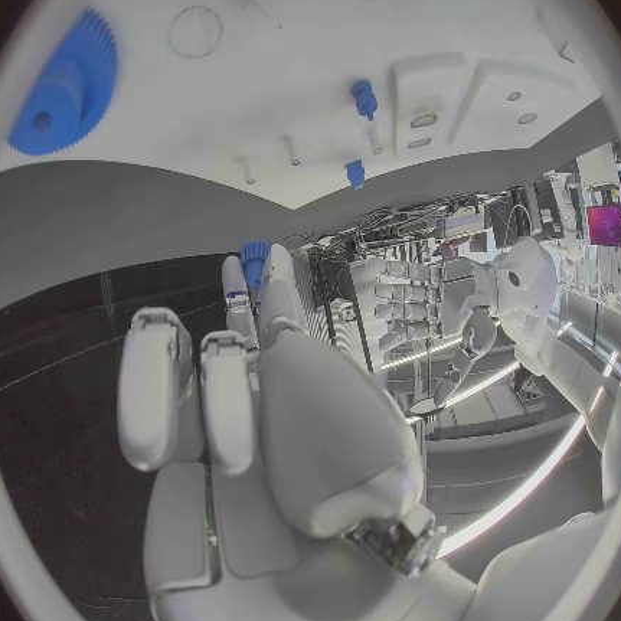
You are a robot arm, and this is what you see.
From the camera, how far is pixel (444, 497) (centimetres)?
185.9
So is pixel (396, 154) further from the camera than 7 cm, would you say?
yes
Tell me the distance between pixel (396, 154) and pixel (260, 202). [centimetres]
13.8
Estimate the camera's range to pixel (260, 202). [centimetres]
18.4
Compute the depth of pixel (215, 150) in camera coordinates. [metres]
0.088
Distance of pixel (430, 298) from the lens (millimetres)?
235
